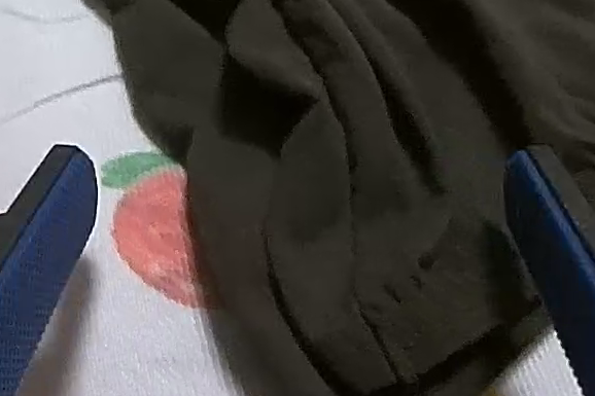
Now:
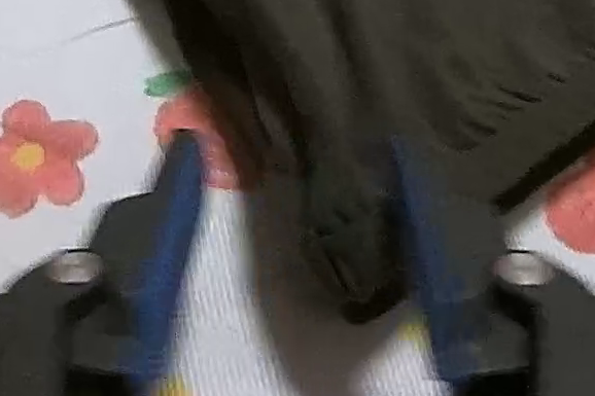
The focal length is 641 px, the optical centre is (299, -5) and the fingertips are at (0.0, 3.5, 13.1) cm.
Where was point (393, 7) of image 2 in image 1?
[411, 57]
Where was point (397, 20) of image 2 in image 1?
[416, 73]
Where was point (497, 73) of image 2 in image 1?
[549, 129]
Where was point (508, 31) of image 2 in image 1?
[555, 76]
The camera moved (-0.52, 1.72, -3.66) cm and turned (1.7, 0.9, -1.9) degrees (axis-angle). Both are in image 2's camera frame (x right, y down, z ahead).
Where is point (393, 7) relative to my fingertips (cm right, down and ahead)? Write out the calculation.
In image 1: (411, 57)
Lens distortion: small
Corrected for the turn = (411, 57) rotated by (-1.7, -0.9, 1.9) degrees = (399, 80)
Shift in y = 80 - 7 = 73 px
Pixels from centre = 80 - (-5) = 85 px
Depth = (focal length * move down - pixels from centre * move ahead) / shift = (641 * 1.72 - 85 * (-3.66)) / 73 = (1102.52 - (-311.1)) / 73 = 1413.62 / 73 = 19.4 cm
Right of the camera = (x - centre x) * depth / focal length = (393 - 299) * 19.4 / 641 = 2.8 cm
Down from the camera = (y - centre y) * depth / focal length = (7 - (-5)) * 19.4 / 641 = 0.4 cm
From the fingertips = (right, down, depth) - fingertips = (2.8, 0.4, 19.4) - (0.0, 3.5, 13.1) = (2.8, -3.1, 6.3) cm
Would the fingertips close on that exact spot? no
